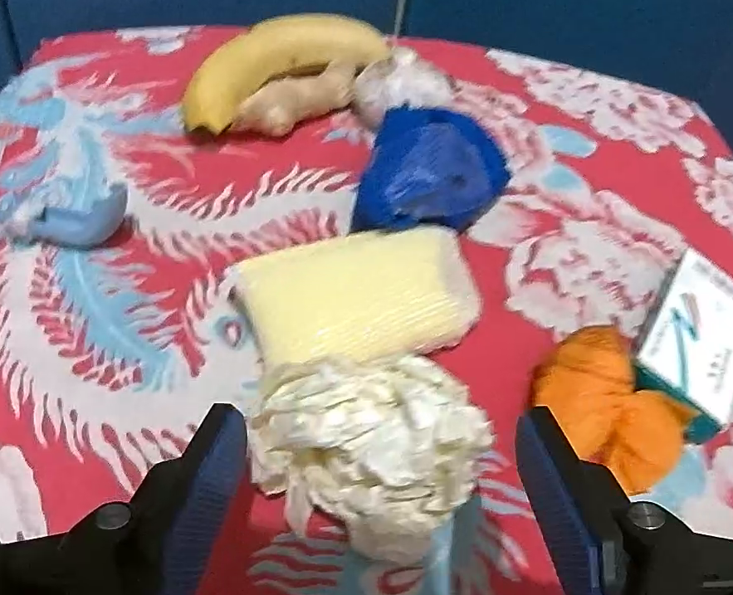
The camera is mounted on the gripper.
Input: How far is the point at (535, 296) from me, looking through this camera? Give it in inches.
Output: 8.5 inches
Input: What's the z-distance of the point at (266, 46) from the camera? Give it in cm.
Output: 27.0 centimeters
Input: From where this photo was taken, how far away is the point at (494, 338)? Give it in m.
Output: 0.202 meters
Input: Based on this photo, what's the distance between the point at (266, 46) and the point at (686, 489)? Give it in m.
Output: 0.310 meters
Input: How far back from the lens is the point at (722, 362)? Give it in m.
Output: 0.181 meters
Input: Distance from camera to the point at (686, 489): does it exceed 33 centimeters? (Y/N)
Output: N
